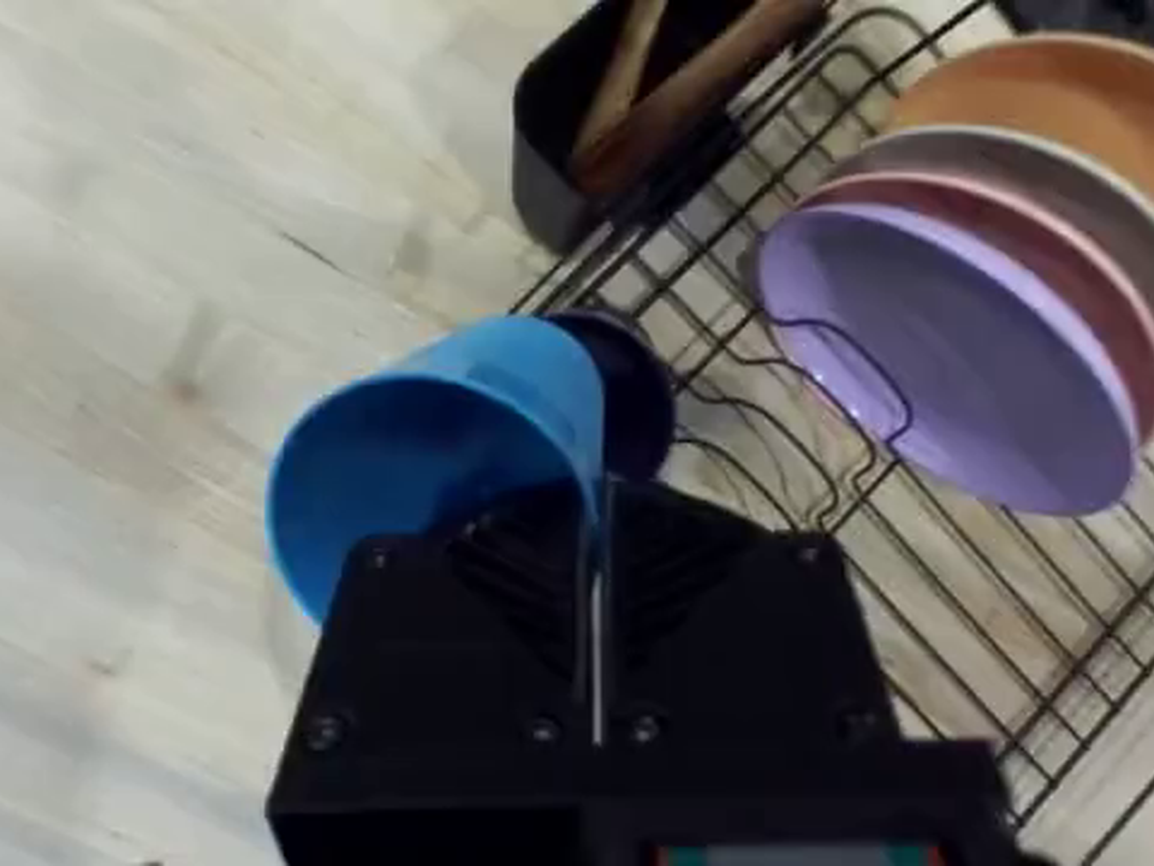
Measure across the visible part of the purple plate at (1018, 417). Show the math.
Actual span ≈ 18.4 cm
Opposite edges: (769, 232), (1131, 474)
Span in the image = √((1131 − 769)² + (474 − 232)²) = 435 px
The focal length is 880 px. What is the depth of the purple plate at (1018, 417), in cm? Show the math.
Depth = focal length × actual span ÷ span in the image = 880 × 18.4 ÷ 435 = 37.2 cm
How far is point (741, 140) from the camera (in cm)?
47.6
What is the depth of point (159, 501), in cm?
41.1
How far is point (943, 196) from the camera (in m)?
0.347
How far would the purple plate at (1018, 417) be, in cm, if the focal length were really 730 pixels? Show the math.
Depth = focal length × actual span ÷ span in the image = 730 × 18.4 ÷ 435 = 30.9 cm
